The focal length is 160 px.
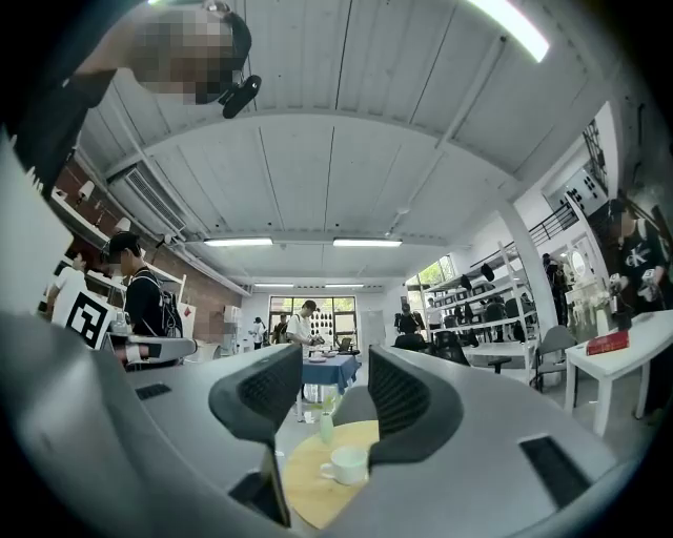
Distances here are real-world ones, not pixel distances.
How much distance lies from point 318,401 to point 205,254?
4223 millimetres

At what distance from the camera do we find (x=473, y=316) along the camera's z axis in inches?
79.96

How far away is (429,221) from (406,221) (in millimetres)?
479

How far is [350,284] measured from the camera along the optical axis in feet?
16.99

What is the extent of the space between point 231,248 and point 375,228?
10.497 feet

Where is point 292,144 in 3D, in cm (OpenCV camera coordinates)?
(-44.5, -130.5, 142.4)

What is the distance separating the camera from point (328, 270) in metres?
4.68

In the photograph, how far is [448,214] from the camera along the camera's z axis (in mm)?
2467

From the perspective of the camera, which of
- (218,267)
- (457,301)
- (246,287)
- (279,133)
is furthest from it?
(246,287)

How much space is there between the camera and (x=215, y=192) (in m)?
1.87

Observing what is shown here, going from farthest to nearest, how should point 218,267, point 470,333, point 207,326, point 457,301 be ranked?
point 218,267, point 207,326, point 457,301, point 470,333

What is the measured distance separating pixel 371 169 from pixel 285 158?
3.405 ft

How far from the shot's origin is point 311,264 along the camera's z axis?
4.25 metres

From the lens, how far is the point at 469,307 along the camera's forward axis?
2.03 m

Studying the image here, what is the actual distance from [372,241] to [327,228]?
87.1 cm

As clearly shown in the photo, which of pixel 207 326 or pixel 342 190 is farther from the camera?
pixel 207 326

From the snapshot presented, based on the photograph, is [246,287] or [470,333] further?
[246,287]

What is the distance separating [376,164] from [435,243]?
7.871 feet

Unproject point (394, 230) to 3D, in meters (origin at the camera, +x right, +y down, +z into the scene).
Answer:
(1.190, -0.698, 2.963)

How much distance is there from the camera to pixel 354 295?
6145mm

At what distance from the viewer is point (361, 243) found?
2609 mm

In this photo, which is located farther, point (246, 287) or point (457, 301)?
point (246, 287)

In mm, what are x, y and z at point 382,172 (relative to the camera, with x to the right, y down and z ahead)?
(605, -1179, 1788)
